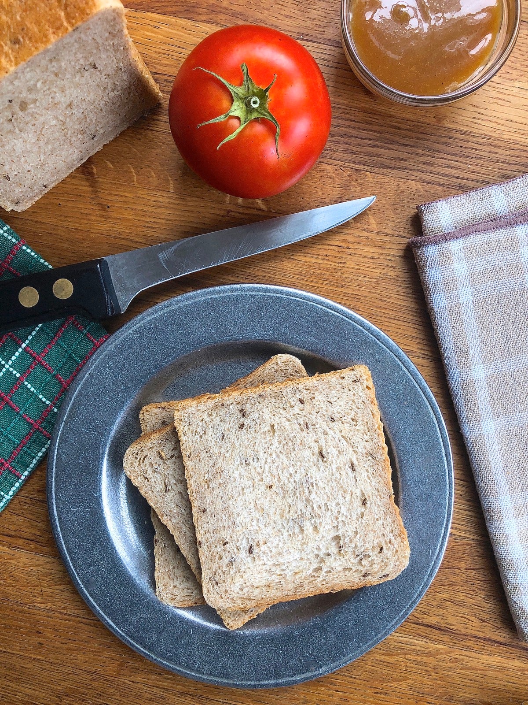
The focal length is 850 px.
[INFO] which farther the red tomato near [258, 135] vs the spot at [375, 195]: the spot at [375, 195]
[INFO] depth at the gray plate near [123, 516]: 0.502 m
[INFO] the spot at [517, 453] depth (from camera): 0.503 m
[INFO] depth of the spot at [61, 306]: 0.477 m
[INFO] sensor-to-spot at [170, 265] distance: 0.489 m
